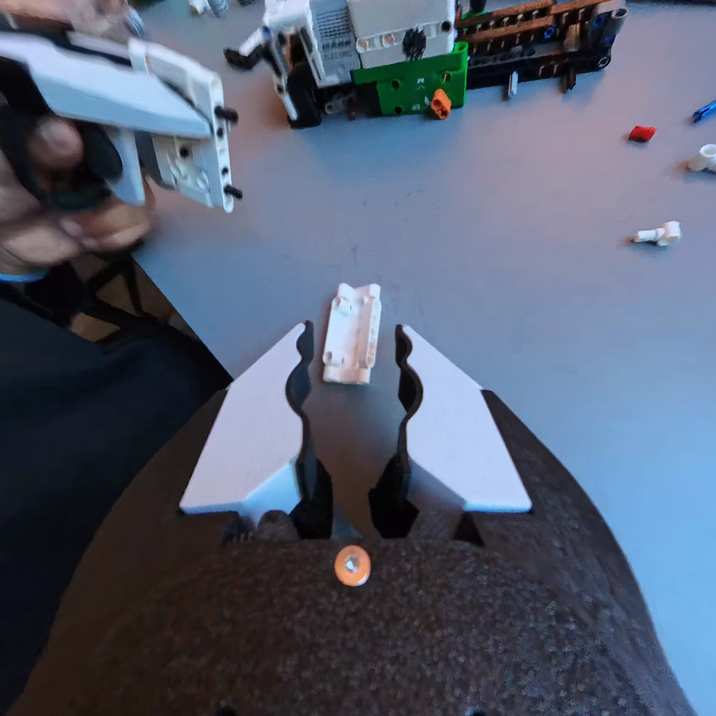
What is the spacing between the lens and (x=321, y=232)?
0.659 feet

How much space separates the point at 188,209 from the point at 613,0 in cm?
29.7

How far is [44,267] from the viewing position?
0.737 ft

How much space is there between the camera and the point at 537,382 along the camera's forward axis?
14.2 cm

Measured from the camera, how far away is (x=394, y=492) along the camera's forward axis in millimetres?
143

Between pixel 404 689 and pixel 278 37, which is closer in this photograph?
pixel 404 689

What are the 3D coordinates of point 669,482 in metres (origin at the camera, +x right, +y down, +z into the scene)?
(0.124, 0.049, 0.119)

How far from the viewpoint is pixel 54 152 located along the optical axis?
5.49 inches

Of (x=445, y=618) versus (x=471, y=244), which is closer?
(x=445, y=618)

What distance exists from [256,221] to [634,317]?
0.760 ft

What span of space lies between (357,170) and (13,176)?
0.188m

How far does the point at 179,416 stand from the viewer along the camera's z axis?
7.76 inches

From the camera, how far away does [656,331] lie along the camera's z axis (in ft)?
0.444

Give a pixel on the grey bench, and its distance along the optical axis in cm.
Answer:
(503, 240), 16.7 cm

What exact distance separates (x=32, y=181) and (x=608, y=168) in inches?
11.56

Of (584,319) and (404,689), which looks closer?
(404,689)

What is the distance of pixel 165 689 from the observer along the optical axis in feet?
0.125

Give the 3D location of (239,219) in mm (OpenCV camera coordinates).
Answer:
(-88, -103, 224)
